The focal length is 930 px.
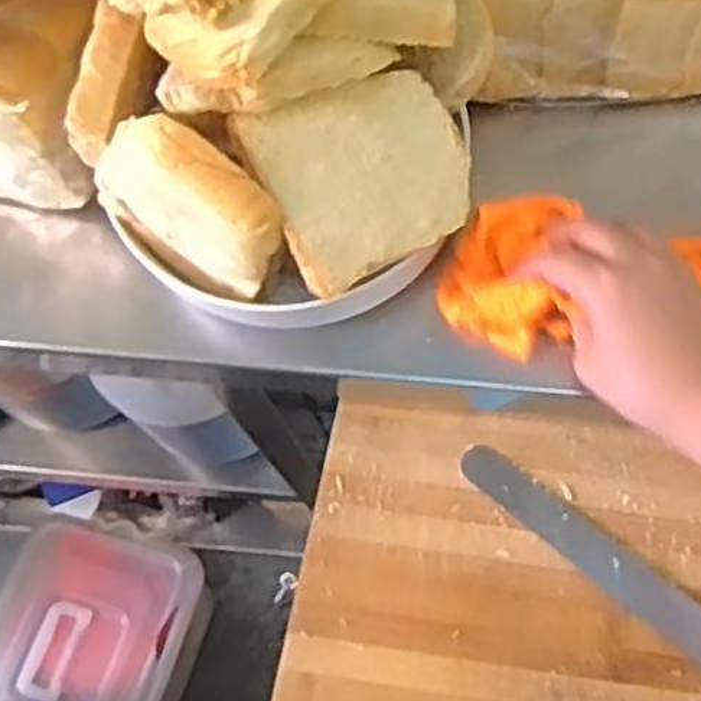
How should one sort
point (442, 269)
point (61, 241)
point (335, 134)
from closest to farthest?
point (335, 134)
point (442, 269)
point (61, 241)

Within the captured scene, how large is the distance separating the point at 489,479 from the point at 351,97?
244mm

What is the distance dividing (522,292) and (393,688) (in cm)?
23.7

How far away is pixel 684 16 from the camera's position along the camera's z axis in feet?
1.639

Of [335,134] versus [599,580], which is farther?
[599,580]

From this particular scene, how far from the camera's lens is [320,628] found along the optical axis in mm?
548

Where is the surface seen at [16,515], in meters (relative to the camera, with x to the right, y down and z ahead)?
(-0.444, 0.227, 1.343)

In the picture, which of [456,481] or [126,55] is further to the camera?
[456,481]

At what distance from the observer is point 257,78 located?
0.415m

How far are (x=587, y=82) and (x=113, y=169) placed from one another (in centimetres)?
27.1

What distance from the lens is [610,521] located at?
0.550 m

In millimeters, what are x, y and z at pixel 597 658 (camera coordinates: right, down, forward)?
(143, 179, 519)

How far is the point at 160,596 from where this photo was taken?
121.1cm

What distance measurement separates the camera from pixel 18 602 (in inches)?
48.17

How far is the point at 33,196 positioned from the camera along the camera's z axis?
0.570 metres

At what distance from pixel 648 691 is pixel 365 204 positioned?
31.5cm

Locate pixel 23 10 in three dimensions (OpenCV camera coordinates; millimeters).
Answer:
(-158, -168, 498)

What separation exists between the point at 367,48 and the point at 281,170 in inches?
2.74

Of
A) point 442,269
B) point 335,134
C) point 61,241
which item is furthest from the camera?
point 61,241

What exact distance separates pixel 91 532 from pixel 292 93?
0.941 meters

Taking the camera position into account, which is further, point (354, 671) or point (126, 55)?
point (354, 671)

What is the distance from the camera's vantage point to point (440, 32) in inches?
17.42

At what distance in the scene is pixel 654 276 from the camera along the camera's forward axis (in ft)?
1.439
